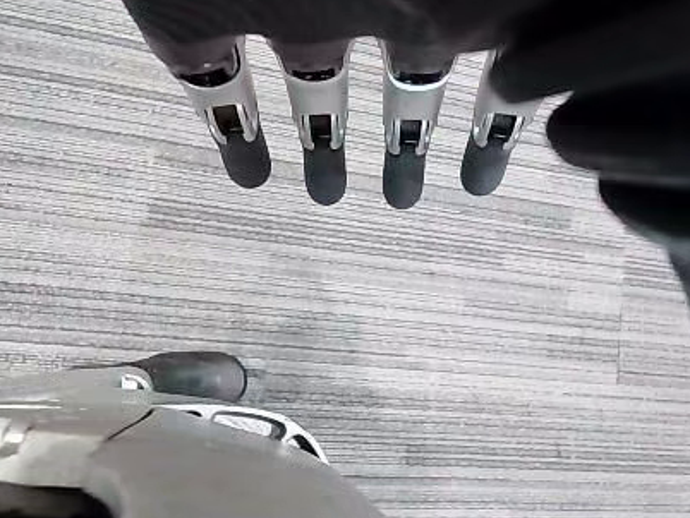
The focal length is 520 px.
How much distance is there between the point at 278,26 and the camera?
86mm

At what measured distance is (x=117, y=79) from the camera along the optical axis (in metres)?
0.590

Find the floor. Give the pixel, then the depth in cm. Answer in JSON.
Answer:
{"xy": [28, 289], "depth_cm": 54.0}

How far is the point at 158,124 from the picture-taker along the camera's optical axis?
589mm

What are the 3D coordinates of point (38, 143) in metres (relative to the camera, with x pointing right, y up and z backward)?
(-0.305, 0.113, -0.565)

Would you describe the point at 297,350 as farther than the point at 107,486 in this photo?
Yes

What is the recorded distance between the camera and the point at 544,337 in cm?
64.0

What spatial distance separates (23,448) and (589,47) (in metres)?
0.151

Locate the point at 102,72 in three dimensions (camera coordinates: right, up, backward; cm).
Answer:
(-24.9, 19.0, -58.8)

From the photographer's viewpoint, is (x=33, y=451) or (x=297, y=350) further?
(x=297, y=350)

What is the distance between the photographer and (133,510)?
107mm

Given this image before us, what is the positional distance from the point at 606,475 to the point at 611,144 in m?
0.701

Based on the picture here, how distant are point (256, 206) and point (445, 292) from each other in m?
0.241

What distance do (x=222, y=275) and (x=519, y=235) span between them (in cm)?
36.6

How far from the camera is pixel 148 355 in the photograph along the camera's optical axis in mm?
547

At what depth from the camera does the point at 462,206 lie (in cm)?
64.6

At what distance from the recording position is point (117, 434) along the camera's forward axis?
0.144 metres

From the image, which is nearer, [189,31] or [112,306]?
[189,31]
